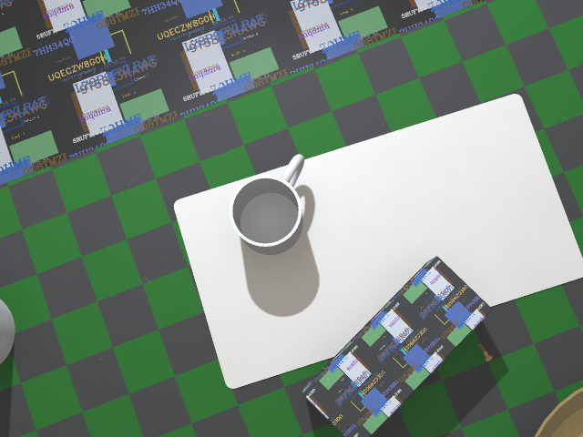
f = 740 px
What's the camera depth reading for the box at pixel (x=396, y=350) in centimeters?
70
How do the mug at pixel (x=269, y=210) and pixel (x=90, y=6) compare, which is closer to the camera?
mug at pixel (x=269, y=210)
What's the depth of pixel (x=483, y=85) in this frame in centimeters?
81
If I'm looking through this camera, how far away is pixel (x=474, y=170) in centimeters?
79
